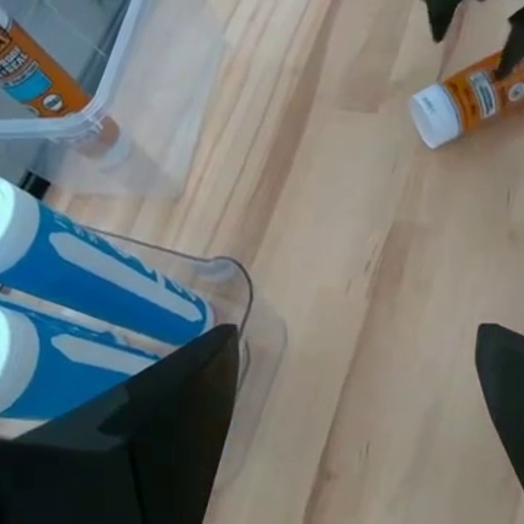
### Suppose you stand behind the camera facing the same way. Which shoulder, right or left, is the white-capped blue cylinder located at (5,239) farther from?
Right.

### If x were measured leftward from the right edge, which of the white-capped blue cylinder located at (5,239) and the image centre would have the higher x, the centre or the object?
The object.

